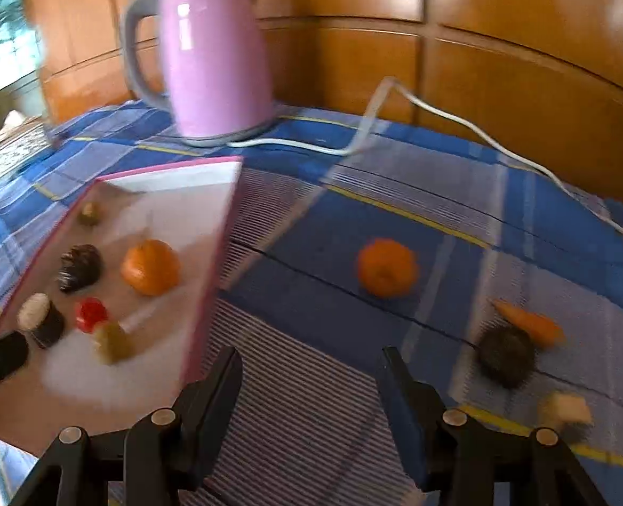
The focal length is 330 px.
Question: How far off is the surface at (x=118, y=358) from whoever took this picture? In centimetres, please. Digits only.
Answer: 17.3

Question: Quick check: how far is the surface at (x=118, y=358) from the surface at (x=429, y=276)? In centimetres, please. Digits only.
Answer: 22.7

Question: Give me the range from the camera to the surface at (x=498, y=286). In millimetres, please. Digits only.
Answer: 232

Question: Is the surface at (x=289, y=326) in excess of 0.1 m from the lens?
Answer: yes

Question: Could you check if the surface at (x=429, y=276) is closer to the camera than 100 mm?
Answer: no

